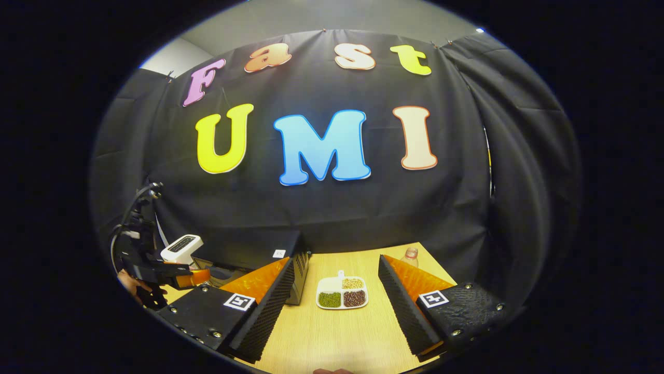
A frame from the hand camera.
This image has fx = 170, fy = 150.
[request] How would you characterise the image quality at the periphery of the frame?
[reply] The periphery is almost entirely black, as the fisheye view is confined to a rounded area in the centre.
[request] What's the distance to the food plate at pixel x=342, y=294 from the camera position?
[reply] 40.7 centimeters.
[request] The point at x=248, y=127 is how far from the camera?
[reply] It's roughly 52.3 centimeters from the lens.
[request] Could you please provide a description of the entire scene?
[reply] Two dark gripper fingers with orange parts and black-and-white markers extend over a light wooden table, where a white compartmented tray holds green, dark reddish and yellowish contents. A black curtain behind the table displays large colourful letters reading "Fast UMI". Dark mechanical equipment and a white device are visible on the left.
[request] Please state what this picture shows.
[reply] The picture shows a wide-angle view of two gripper jaws over a wooden table holding a divided white tray of small items, with colourful letters on a black curtain behind it.
